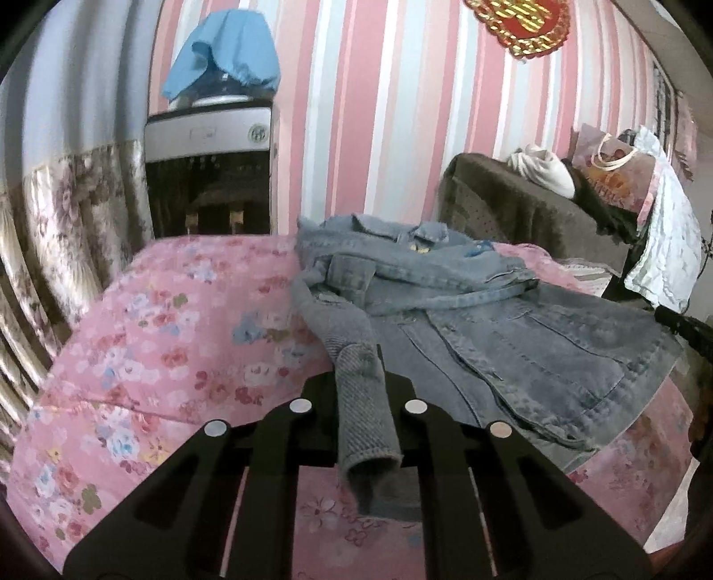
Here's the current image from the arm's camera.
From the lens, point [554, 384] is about twenty-five centimetres away.
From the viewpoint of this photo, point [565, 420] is twenty-one centimetres away.
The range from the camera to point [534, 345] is thirty-one centimetres.
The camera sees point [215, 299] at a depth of thirty-six centimetres.
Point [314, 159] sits ninety-one centimetres from the camera.
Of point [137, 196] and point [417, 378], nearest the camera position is point [417, 378].
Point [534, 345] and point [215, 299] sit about forty-five centimetres from each other.
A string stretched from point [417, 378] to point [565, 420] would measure eighteen centimetres.
